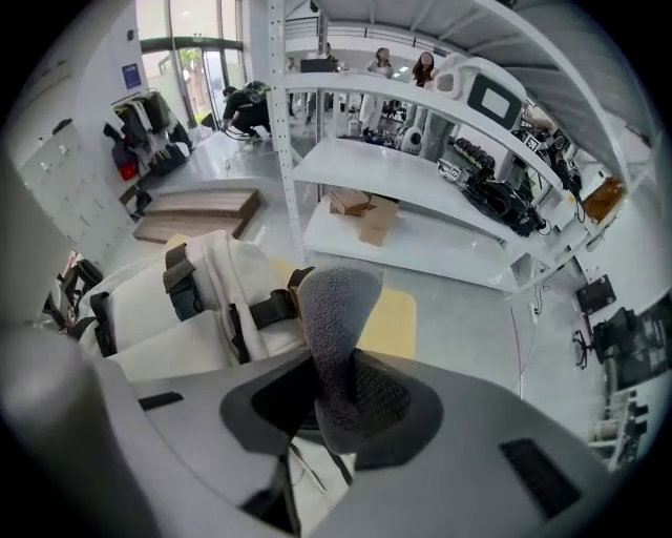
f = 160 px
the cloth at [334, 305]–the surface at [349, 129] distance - 3013 mm
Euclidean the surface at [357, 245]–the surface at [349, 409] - 999 mm
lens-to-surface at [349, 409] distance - 94 mm
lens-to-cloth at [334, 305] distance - 99 mm
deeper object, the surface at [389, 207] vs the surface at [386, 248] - the surface at [386, 248]
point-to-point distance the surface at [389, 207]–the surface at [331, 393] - 830 mm
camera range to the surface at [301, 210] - 1433 mm
